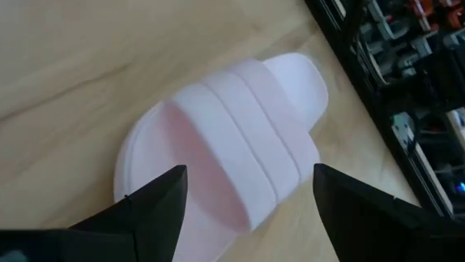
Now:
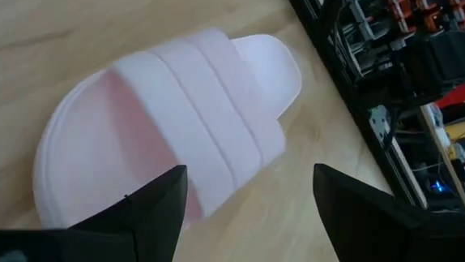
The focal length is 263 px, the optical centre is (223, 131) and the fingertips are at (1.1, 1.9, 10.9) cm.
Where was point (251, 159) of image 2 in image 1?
[290, 174]
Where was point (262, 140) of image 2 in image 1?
[298, 156]
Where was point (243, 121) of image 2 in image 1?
[282, 142]
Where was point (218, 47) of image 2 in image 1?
[258, 75]
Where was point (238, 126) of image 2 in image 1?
[278, 147]
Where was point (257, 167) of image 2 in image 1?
[296, 182]
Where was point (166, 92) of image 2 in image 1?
[218, 120]
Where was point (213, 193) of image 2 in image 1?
[259, 207]
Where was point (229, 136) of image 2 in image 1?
[271, 156]
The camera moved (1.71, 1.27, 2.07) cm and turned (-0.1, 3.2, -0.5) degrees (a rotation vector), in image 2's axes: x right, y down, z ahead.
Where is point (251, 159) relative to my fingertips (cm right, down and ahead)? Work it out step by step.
In image 1: (290, 174)
Lens distortion: small
Without the rotation = (290, 174) rotated by (0.1, -3.2, 0.5) degrees = (274, 174)
Parallax in x = 274 − 251 = 23 px
Pixels from centre = 274 − 223 = 51 px
Depth = (focal length × move right − pixels from centre × move ahead) ÷ parallax = (263 × 1.71 − 51 × 2.07) ÷ 23 = (449.73 − 105.57) ÷ 23 = 344.16 ÷ 23 = 15.0 cm
Right of the camera = (x − centre x) × depth ÷ focal length = (251 − 223) × 15.0 ÷ 263 = 1.6 cm
Down from the camera = (y − centre y) × depth ÷ focal length = (159 − 131) × 15.0 ÷ 263 = 1.6 cm
From the fingertips = (right, down, depth) − fingertips = (1.6, 1.6, 15.0) − (1.1, 1.9, 10.9) = (0.5, -0.3, 4.1) cm
Would closing now pinch that exact spot? no
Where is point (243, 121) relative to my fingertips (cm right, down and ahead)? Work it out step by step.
In image 1: (282, 142)
Lens distortion: small
Without the rotation = (282, 142) rotated by (0.1, -3.2, 0.5) degrees = (267, 142)
Parallax in x = 267 − 243 = 24 px
Pixels from centre = 267 − 223 = 44 px
Depth = (focal length × move right − pixels from centre × move ahead) ÷ parallax = (263 × 1.71 − 44 × 2.07) ÷ 24 = (449.73 − 91.08) ÷ 24 = 358.65 ÷ 24 = 14.9 cm
Right of the camera = (x − centre x) × depth ÷ focal length = (243 − 223) × 14.9 ÷ 263 = 1.1 cm
Down from the camera = (y − centre y) × depth ÷ focal length = (121 − 131) × 14.9 ÷ 263 = -0.6 cm
From the fingertips = (right, down, depth) − fingertips = (1.1, -0.6, 14.9) − (1.1, 1.9, 10.9) = (0.0, -2.5, 4.0) cm
Would closing now pinch that exact spot? no
